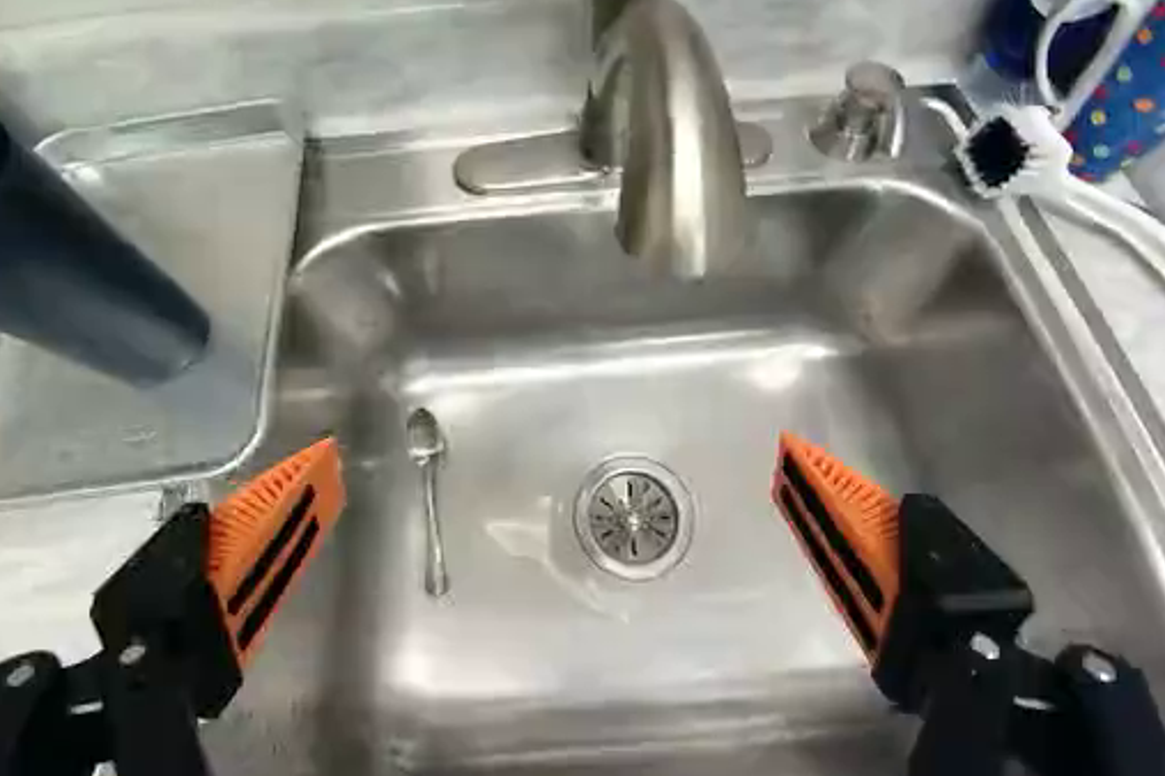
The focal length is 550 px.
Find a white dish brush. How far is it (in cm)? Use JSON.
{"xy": [1014, 152], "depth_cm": 38.8}
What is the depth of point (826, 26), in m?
0.453
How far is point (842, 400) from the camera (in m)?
0.557
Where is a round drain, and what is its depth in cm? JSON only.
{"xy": [635, 513], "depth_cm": 53.1}
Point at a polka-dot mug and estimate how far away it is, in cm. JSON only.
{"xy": [1156, 49], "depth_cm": 33.2}
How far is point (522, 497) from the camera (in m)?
0.540
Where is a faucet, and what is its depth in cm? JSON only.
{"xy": [656, 122], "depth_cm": 20.1}
